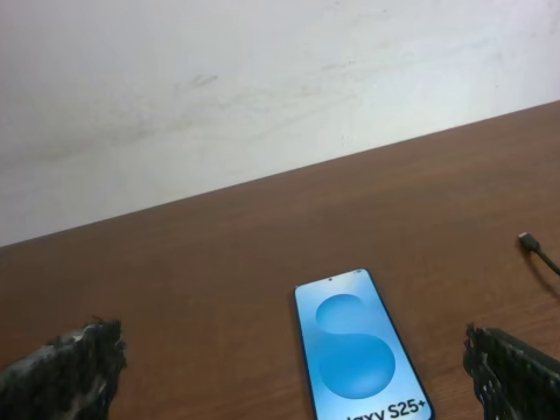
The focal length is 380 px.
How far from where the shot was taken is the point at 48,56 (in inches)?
20.81

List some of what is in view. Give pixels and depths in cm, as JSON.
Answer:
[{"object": "pale wall", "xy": [221, 81], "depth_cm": 56.0}]

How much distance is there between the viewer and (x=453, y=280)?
33.1 cm

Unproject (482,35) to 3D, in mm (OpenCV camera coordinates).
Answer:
(308, -266, 555)

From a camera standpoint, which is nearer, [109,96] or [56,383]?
[56,383]

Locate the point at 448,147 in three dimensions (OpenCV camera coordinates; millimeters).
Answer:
(256, -95, 560)

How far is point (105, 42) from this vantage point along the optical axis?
1.725 feet

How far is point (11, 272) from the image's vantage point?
56.9cm

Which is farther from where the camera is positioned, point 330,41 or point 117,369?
point 330,41

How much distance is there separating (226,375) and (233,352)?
0.070 ft

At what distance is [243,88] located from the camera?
1.864ft

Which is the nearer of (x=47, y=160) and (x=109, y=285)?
(x=109, y=285)

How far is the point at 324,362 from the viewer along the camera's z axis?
0.29 metres

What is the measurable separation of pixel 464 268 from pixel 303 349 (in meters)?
0.17

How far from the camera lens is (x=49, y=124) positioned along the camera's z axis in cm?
57.1

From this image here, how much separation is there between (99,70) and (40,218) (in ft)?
0.89

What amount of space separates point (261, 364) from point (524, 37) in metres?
0.61

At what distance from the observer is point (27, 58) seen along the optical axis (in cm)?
52.8
